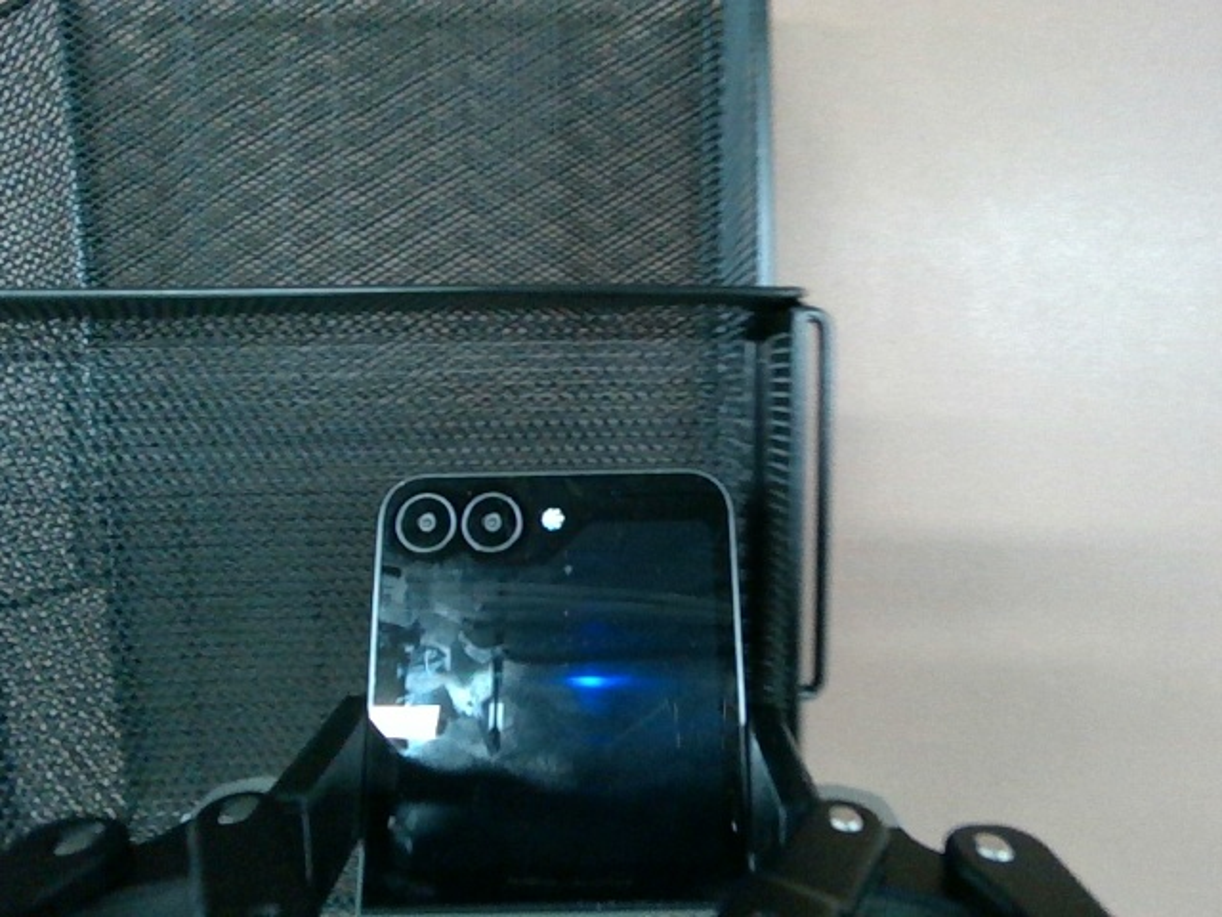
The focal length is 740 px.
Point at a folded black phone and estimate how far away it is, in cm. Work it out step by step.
Pixel: (554, 667)
Edges: (369, 691), (743, 684)
Size in the image = sqrt((743 - 369)^2 + (691 - 684)^2) = 374 px
Actual size ≈ 7.4 cm
Depth = focal length * actual size / size in the image = 740 * 7.4 / 374 = 14.6 cm
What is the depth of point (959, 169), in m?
0.28
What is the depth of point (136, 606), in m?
0.29
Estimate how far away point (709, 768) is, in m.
0.14
